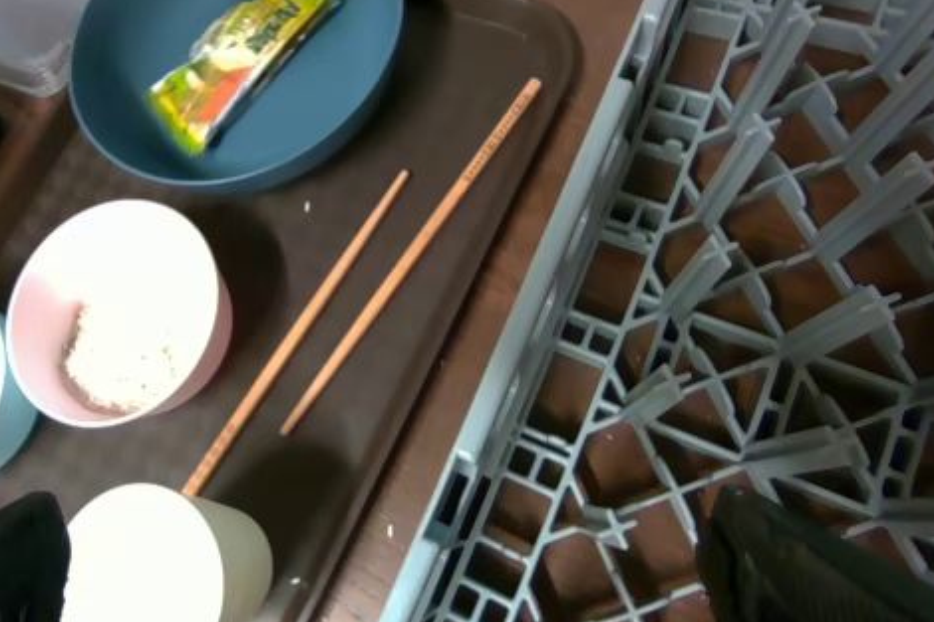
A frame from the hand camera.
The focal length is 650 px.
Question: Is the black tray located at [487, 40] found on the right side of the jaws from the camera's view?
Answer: Yep.

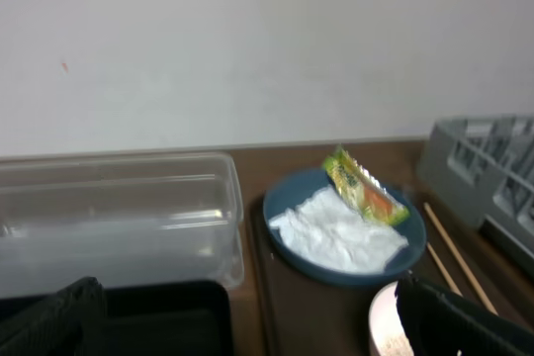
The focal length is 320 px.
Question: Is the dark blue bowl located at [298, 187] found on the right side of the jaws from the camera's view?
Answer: Yep.

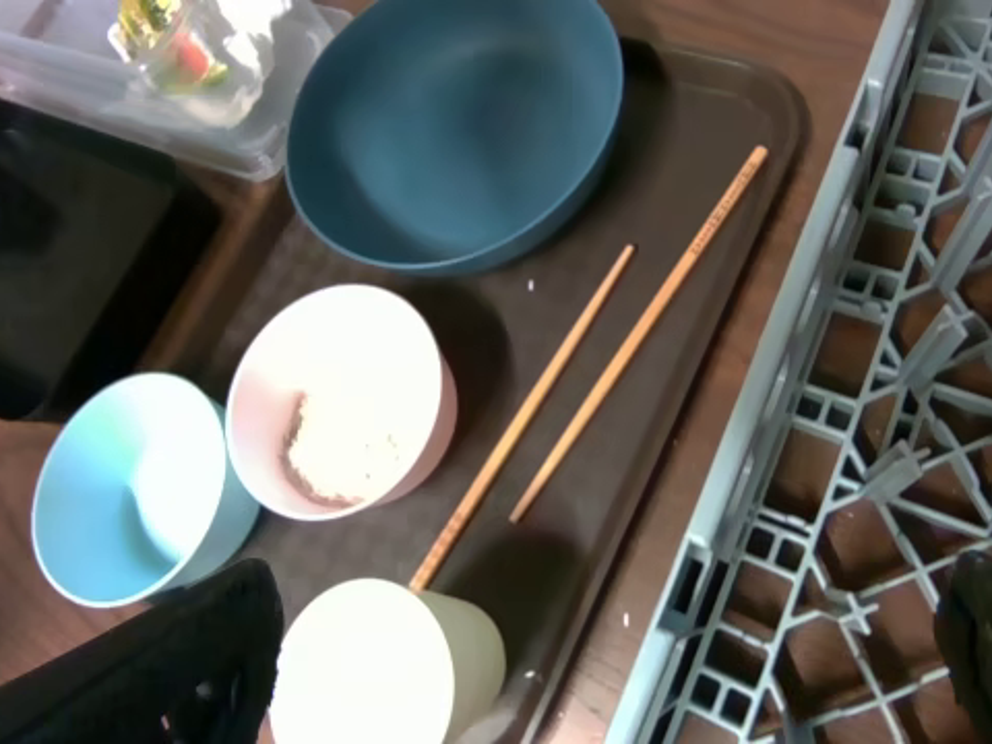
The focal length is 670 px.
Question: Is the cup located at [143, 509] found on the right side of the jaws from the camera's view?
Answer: Nope.

